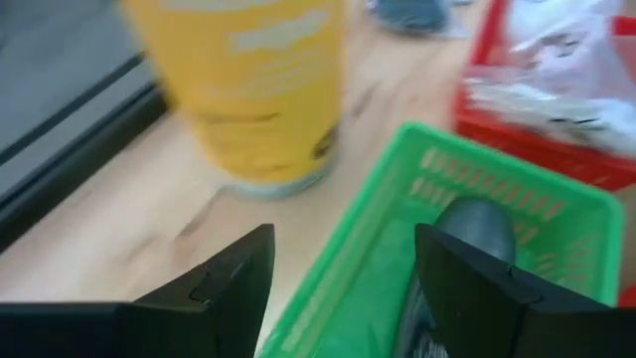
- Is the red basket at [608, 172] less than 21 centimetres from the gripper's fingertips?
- yep
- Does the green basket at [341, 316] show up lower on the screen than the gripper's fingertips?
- yep
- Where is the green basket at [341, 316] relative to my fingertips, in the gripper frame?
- 0.2 centimetres right, 7.7 centimetres down, 4.7 centimetres forward
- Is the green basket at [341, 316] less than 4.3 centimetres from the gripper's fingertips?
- nope
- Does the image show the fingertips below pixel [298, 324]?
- nope
